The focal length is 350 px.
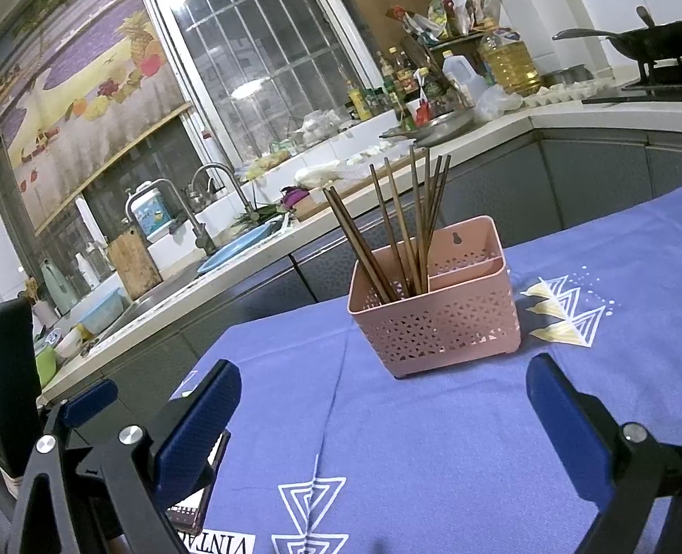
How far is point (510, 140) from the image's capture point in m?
0.795

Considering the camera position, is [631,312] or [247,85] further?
[247,85]

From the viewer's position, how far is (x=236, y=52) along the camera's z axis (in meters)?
1.288

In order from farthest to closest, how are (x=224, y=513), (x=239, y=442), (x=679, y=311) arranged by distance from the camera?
(x=239, y=442) → (x=224, y=513) → (x=679, y=311)

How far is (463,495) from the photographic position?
227 millimetres

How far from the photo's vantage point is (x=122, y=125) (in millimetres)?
1162

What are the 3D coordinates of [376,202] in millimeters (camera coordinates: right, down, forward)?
(82, -176, 810)

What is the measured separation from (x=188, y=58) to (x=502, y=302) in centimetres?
152.6

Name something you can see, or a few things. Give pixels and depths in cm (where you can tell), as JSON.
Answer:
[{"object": "dark wok", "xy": [657, 36]}, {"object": "holder", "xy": [436, 302], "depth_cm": 31.1}]

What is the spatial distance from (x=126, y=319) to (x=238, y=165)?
756 mm

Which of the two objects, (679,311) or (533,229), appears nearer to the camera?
(679,311)

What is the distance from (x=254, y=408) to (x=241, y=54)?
1.486 m

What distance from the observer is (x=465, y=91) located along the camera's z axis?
1.002 meters

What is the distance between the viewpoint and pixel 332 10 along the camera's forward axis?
113.3 cm

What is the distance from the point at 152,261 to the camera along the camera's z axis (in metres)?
1.279

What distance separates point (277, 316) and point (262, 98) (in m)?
1.118

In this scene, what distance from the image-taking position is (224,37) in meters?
1.254

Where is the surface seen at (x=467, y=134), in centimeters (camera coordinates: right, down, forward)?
(36.2, -41.9, 90.7)
